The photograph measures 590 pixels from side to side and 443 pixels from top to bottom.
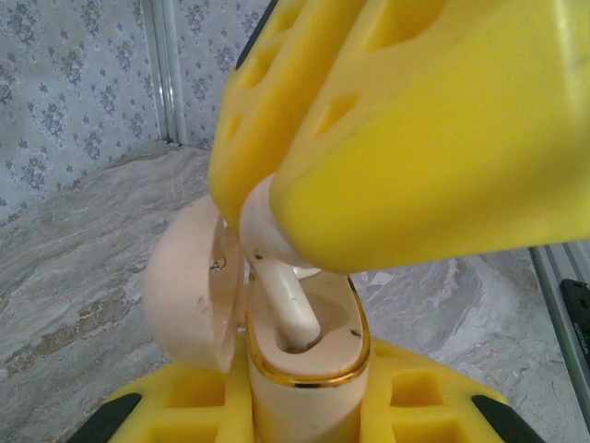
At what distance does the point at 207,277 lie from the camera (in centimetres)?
5.6

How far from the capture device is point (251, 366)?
0.196 feet

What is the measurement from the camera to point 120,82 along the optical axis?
0.647 meters

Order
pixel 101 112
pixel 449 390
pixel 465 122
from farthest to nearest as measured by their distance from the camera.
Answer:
pixel 101 112
pixel 449 390
pixel 465 122

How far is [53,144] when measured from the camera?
0.549 m

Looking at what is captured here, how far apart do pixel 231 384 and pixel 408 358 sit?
0.111 ft

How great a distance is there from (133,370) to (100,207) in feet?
0.966

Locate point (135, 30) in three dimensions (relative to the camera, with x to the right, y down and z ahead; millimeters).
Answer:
(-288, -349, 657)

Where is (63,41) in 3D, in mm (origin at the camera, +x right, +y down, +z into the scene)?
(-340, -266, 528)

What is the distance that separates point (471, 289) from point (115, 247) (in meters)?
0.462

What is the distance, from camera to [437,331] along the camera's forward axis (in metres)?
0.400

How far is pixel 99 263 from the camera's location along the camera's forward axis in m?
0.440

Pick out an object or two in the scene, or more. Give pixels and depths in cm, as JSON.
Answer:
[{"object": "charging case", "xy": [304, 370], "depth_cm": 5.4}]

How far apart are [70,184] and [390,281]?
528 mm

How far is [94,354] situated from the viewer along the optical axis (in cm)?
34.2

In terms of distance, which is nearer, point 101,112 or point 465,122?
point 465,122

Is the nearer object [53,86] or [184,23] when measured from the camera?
[53,86]

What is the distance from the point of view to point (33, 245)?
1.495ft
